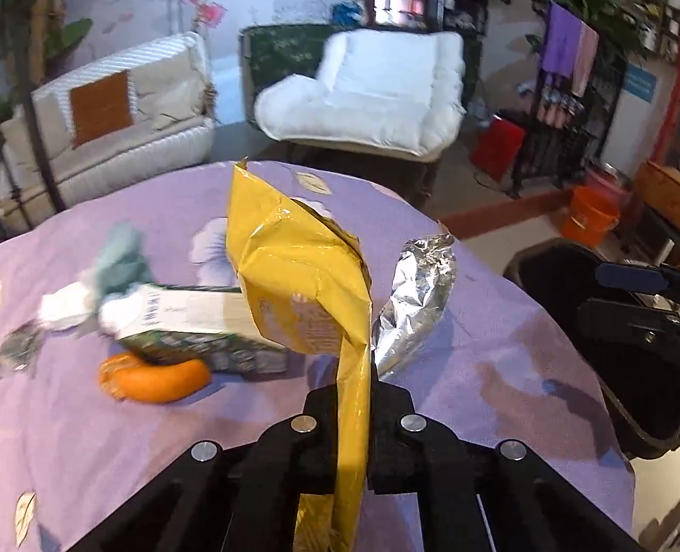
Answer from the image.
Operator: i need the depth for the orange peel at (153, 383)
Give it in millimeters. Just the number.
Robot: 175
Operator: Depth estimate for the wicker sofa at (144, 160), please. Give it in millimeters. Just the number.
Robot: 1009
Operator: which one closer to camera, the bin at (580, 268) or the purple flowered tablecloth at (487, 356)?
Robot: purple flowered tablecloth
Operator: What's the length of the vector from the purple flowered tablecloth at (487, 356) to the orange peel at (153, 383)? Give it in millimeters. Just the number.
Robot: 221
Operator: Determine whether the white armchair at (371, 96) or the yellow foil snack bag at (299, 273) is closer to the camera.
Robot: yellow foil snack bag
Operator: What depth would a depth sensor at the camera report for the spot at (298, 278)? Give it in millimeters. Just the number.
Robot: 105
